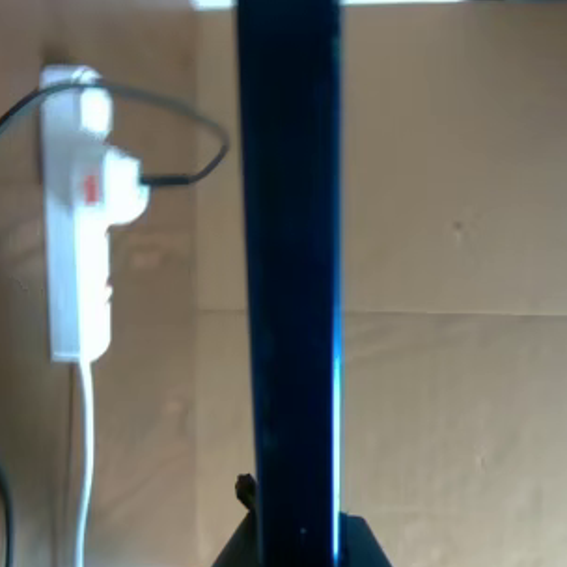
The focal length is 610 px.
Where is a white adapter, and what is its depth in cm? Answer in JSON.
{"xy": [97, 194], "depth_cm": 41.1}
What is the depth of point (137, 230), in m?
0.623
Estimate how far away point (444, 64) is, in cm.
82.2
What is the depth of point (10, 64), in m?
0.378
